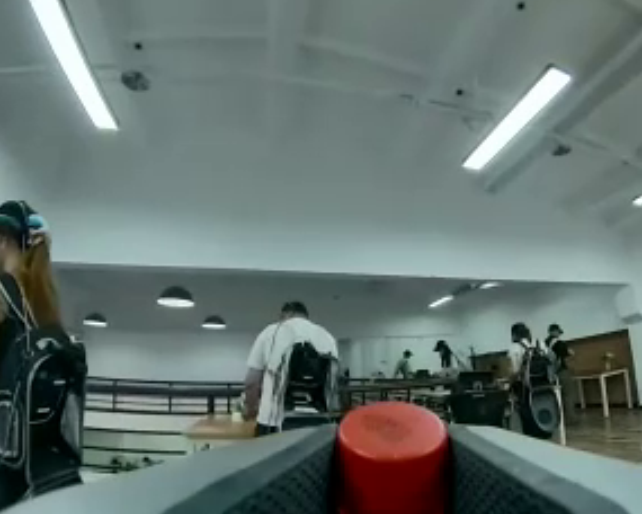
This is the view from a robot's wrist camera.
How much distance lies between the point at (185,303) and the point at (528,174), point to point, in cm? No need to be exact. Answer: 498 centimetres
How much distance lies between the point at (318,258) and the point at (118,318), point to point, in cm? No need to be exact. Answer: 435 centimetres
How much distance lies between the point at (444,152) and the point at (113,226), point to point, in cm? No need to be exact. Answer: 377 centimetres
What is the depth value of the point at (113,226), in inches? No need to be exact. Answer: 131 inches
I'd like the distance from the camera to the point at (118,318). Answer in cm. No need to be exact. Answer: 573 centimetres
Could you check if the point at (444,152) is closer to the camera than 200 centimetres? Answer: no
